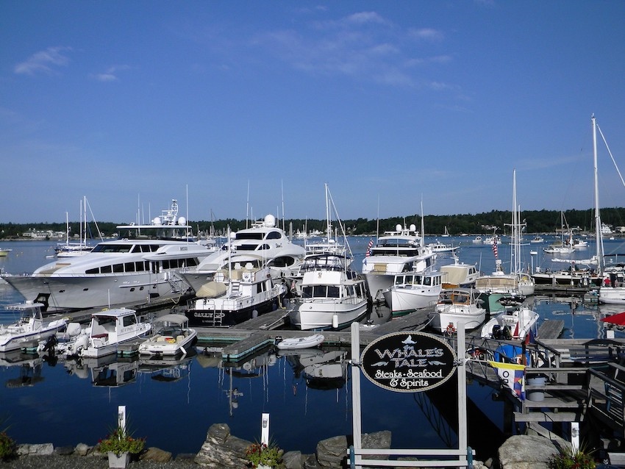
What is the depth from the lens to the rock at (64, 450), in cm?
1064.1
